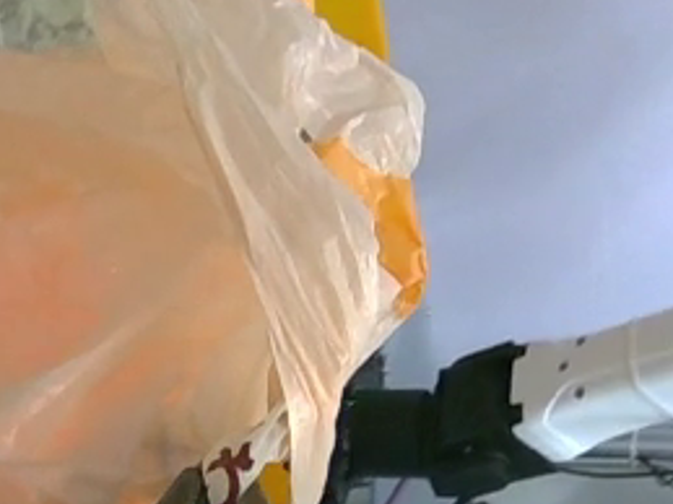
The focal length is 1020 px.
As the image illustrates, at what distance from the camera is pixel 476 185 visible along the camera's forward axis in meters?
0.920

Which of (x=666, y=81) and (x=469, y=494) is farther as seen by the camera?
(x=666, y=81)

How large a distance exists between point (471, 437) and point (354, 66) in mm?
482

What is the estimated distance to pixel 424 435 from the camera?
2.207 feet

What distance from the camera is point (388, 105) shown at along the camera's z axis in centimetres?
19.0

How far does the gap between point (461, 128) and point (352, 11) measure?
0.266 m

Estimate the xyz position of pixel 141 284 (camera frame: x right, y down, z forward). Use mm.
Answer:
(-34, 6, 174)

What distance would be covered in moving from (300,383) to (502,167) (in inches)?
30.49

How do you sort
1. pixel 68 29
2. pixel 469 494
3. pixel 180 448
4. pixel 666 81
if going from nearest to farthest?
pixel 180 448
pixel 68 29
pixel 469 494
pixel 666 81

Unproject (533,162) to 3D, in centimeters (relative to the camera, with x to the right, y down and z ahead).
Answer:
(16.7, -7.4, 89.7)

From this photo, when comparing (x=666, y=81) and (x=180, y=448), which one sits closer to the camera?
(x=180, y=448)

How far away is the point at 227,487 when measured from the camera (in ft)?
0.434

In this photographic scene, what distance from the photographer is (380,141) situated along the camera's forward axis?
187 mm

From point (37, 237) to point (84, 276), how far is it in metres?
0.014

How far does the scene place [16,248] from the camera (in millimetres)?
182

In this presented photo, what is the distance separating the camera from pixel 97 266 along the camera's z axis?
179 millimetres

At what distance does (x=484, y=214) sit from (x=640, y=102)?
0.538 feet

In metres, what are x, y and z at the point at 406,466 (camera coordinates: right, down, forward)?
(0.047, 0.144, 0.678)

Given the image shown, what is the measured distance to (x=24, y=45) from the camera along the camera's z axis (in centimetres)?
39.9

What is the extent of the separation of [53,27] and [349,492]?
0.427 m

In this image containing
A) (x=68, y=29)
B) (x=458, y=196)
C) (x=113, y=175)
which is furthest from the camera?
(x=458, y=196)

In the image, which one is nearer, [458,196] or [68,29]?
[68,29]

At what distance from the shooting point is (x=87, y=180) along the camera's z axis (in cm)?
19.1
